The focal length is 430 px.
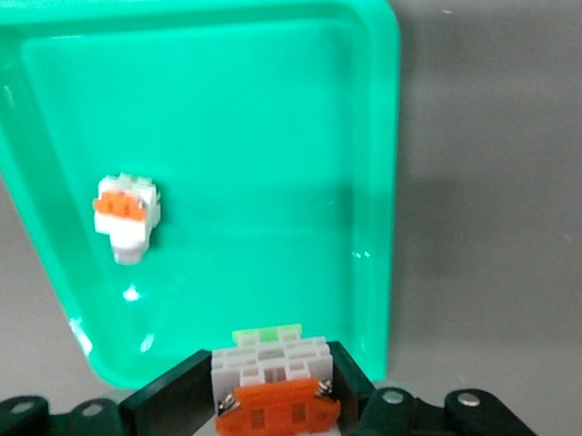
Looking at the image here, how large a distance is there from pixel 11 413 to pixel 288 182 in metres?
0.22

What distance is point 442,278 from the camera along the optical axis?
323 millimetres

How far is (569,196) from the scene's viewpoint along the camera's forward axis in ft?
0.91

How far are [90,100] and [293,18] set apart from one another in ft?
0.49

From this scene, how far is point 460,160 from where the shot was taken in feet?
0.90

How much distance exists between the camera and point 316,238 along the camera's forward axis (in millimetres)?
318

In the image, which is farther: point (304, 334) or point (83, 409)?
point (304, 334)

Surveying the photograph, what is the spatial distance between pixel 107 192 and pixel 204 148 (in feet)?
0.24

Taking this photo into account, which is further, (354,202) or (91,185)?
(91,185)

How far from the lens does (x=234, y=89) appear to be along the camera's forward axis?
0.27 meters

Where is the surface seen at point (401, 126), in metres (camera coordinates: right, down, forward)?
(0.071, -0.058, 0.269)

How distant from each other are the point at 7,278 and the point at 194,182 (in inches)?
8.62

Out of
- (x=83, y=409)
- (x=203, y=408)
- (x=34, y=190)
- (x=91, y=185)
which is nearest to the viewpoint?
(x=83, y=409)

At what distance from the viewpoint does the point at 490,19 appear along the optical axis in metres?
0.23

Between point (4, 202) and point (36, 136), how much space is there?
83 mm

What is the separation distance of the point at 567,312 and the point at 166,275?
322 millimetres

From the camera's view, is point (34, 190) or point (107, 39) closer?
point (107, 39)

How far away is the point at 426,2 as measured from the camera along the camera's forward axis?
0.23 meters

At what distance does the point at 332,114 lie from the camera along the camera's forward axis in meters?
0.27

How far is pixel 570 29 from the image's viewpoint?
0.23 metres

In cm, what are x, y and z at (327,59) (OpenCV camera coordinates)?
(2.2, -9.5, 25.4)

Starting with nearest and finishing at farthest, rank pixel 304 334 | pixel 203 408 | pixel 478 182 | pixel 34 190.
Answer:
1. pixel 203 408
2. pixel 478 182
3. pixel 34 190
4. pixel 304 334

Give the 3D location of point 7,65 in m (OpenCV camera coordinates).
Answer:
(-0.182, -0.098, 0.272)
